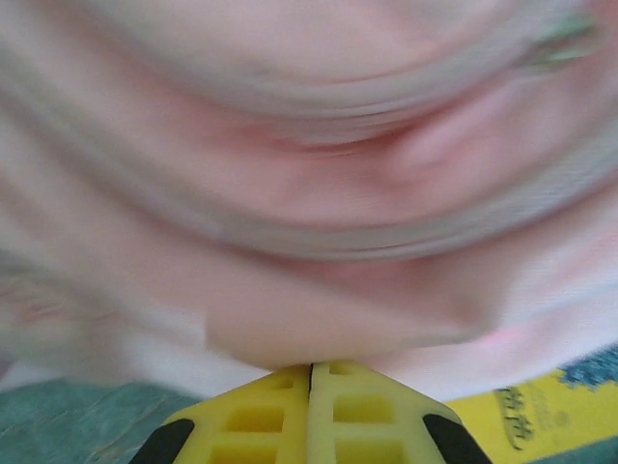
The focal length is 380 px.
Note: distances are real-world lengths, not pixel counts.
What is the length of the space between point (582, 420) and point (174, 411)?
23.6cm

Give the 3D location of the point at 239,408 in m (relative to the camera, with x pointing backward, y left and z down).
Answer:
(-0.066, 0.011, 0.030)

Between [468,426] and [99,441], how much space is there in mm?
188

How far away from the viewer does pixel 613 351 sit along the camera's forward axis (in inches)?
9.39

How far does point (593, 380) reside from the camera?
232 mm

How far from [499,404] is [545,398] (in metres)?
0.033

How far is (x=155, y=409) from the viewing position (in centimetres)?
18.4

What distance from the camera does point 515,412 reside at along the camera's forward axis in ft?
0.702

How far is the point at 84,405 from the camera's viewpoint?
0.176 meters

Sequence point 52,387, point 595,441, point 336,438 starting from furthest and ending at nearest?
point 595,441, point 52,387, point 336,438

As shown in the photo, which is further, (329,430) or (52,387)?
(52,387)

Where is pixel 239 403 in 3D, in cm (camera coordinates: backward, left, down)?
(-6.7, 1.1, 3.0)

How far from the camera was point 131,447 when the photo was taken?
18.0 cm

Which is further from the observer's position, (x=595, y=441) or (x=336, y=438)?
(x=595, y=441)

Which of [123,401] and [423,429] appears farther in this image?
[123,401]

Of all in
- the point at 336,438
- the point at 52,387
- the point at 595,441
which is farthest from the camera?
the point at 595,441

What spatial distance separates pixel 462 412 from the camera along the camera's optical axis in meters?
0.205

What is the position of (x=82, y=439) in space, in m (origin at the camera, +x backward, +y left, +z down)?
(-0.175, 0.103, 0.096)

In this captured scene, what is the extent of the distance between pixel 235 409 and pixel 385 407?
0.085 ft

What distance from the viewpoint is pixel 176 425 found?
6.2cm

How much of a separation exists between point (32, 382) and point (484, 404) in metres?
0.229

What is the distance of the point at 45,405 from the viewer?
0.172m
